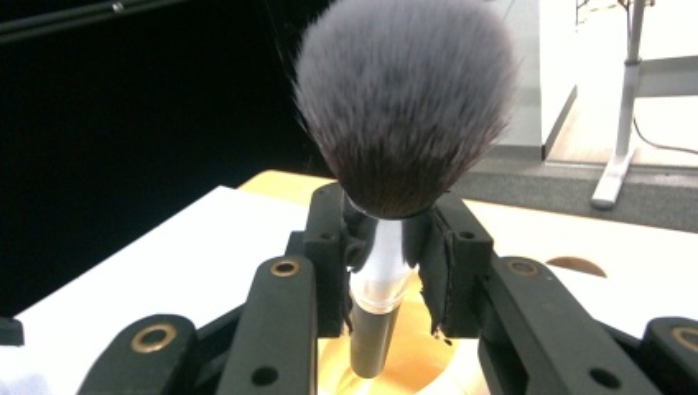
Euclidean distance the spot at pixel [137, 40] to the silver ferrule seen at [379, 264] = 1.237m
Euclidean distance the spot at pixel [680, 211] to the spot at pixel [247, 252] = 1.348m
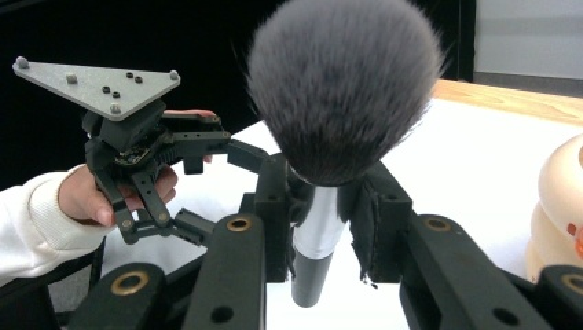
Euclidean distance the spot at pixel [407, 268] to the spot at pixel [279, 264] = 0.032m
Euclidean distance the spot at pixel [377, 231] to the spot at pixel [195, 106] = 1.102m
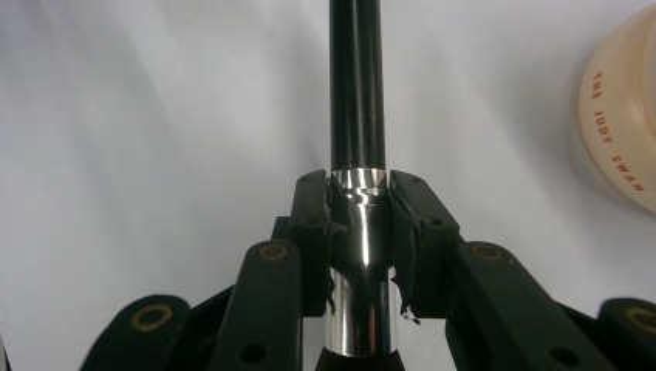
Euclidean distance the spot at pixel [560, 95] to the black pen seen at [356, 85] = 0.127m
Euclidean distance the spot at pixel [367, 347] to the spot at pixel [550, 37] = 0.175m
